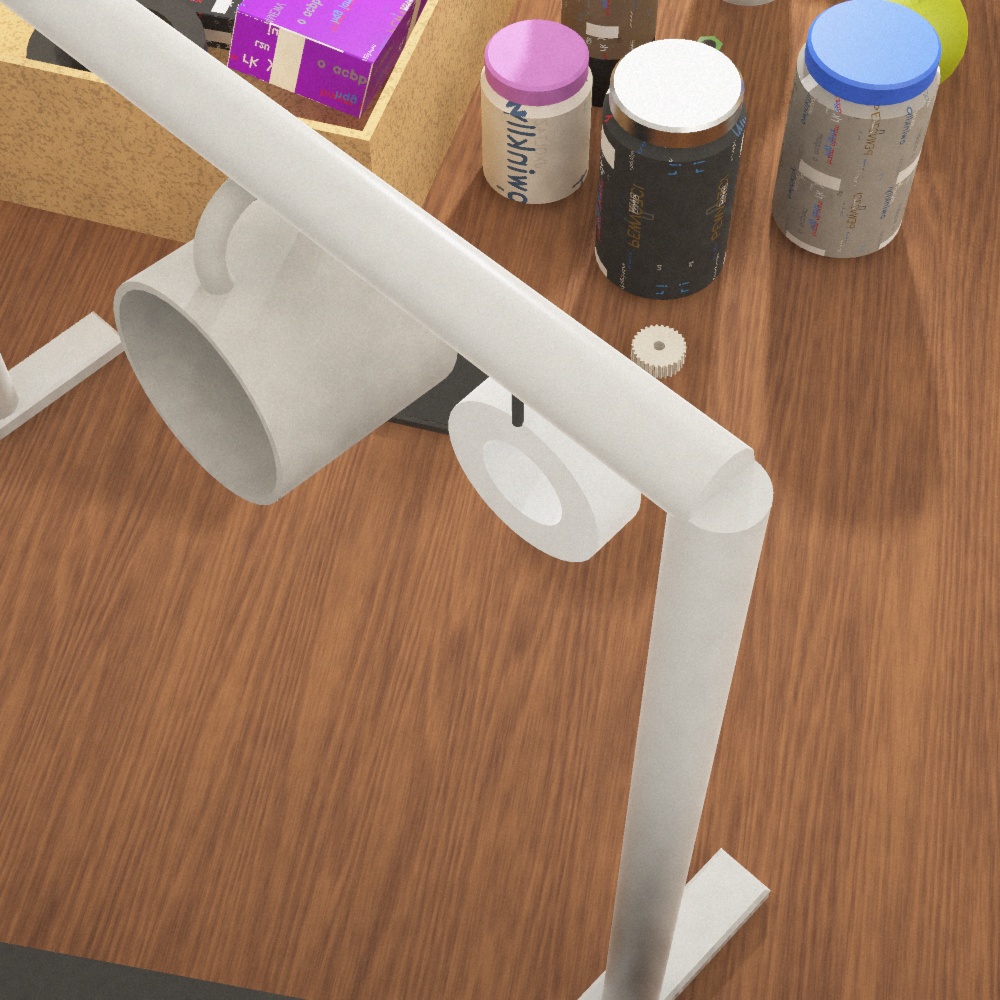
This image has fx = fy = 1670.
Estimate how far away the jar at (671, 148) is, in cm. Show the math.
Real span ≈ 14.8 cm
Edge pixels: (663, 299), (678, 39)
Span in pixels = sqrt((678 - 663)^2 + (299 - 39)^2) = 260 px
Distance from the camera = focal length * real span / span in pixels = 1670 * 14.8 / 260 = 95.1 cm
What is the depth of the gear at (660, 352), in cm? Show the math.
Real span ≈ 3.1 cm
Edge pixels: (631, 352), (685, 352)
Span in pixels = 685 - 631 = 54 px
Distance from the camera = focal length * real span / span in pixels = 1670 * 3.1 / 54 = 95.9 cm
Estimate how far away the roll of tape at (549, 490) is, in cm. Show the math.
Real span ≈ 6.1 cm
Edge pixels: (450, 414), (610, 537)
Span in pixels = sqrt((610 - 450)^2 + (537 - 414)^2) = 202 px
Distance from the camera = focal length * real span / span in pixels = 1670 * 6.1 / 202 = 50.4 cm
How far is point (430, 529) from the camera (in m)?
0.90
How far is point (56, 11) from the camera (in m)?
0.50
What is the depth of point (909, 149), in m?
0.93
